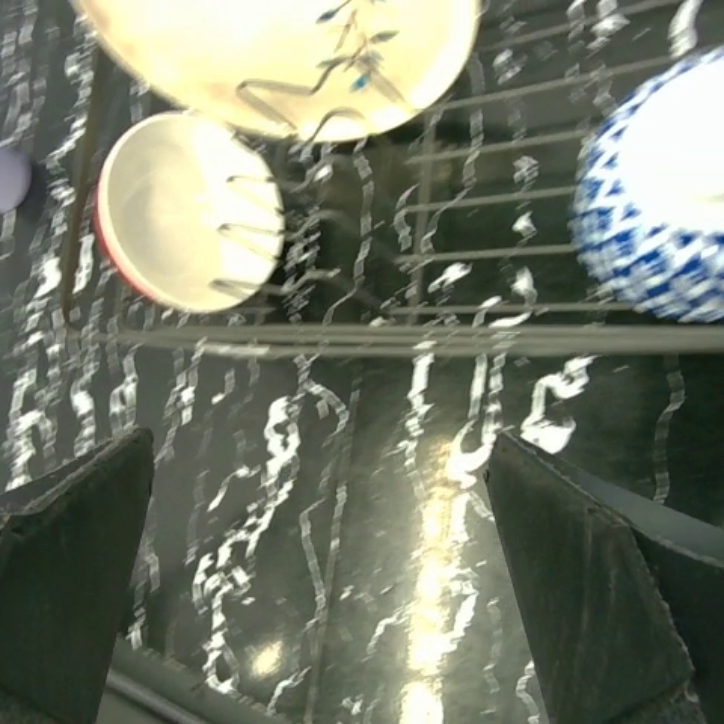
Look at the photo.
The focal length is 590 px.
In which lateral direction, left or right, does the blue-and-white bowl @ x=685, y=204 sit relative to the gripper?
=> right
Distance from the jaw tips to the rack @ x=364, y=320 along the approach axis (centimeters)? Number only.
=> 18.4
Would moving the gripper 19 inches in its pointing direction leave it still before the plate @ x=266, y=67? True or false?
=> false
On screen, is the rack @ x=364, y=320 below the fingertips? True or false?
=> false
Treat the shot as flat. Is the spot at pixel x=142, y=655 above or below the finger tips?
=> below
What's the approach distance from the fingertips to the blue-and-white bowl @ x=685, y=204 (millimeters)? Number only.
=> 111
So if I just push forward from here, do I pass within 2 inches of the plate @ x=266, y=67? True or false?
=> true
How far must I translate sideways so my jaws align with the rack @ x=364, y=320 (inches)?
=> right 1.2
